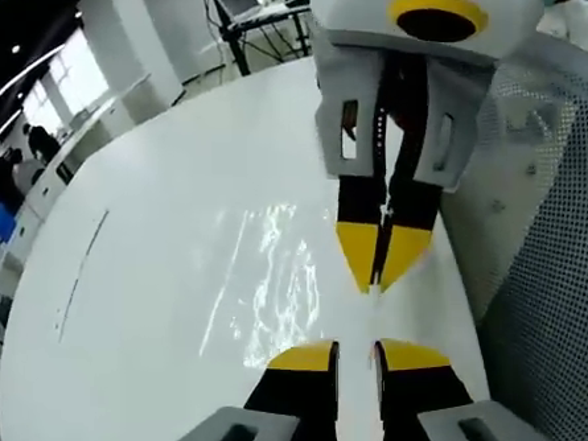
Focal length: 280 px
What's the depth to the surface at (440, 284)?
approx. 0.189 meters
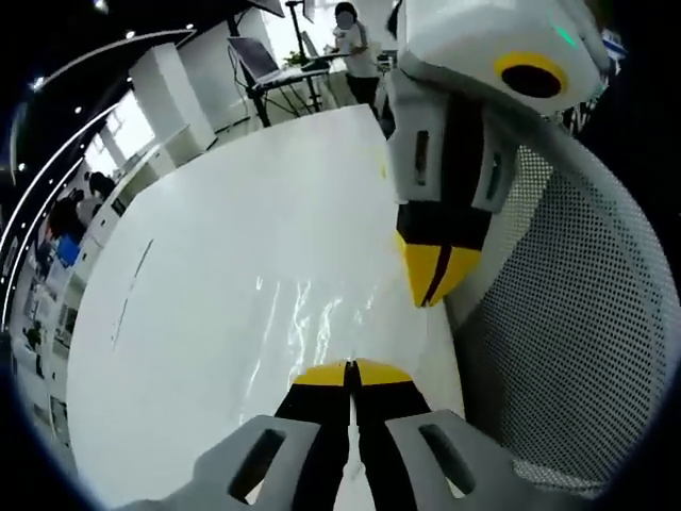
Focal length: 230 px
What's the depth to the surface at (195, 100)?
approx. 2.846 meters
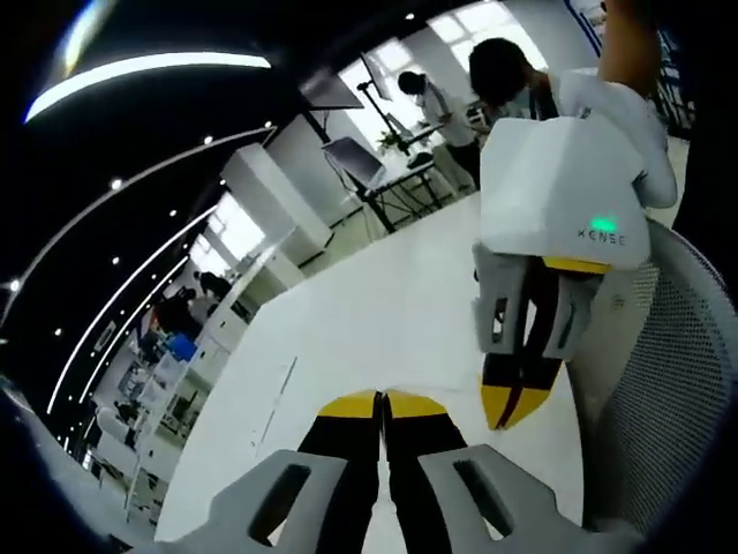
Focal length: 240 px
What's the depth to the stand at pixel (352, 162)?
approx. 0.869 meters
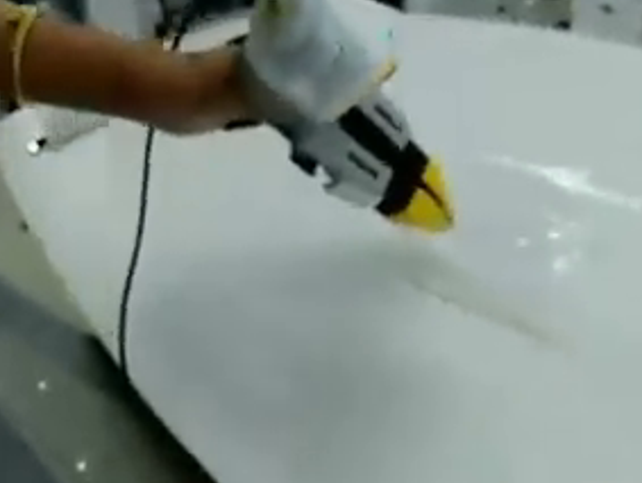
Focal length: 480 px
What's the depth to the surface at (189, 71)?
approx. 0.256 meters
